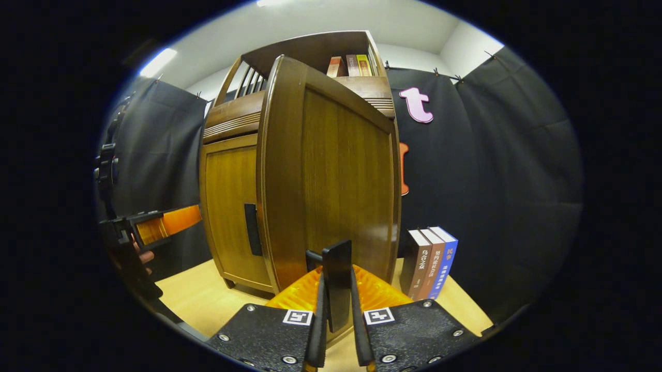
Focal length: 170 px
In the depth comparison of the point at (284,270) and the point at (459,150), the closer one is the point at (284,270).
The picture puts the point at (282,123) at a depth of 14 cm.
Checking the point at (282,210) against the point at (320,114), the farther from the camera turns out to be the point at (320,114).
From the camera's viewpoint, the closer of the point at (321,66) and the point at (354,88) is the point at (354,88).
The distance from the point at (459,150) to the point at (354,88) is 86 cm.
